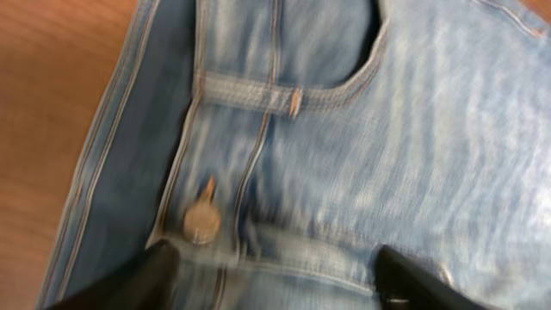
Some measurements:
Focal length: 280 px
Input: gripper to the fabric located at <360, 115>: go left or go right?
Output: Right.
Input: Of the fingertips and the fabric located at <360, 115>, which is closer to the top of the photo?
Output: The fabric located at <360, 115>.
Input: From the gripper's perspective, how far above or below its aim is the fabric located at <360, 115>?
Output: Up by 1.8 cm.
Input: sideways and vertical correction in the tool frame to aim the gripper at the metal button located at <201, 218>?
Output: Left by 3.8 cm / down by 2.3 cm.
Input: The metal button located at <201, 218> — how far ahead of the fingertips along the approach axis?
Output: Approx. 4.7 cm.
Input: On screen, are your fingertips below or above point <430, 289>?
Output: Above.
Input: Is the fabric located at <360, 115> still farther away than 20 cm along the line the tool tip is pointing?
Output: No.
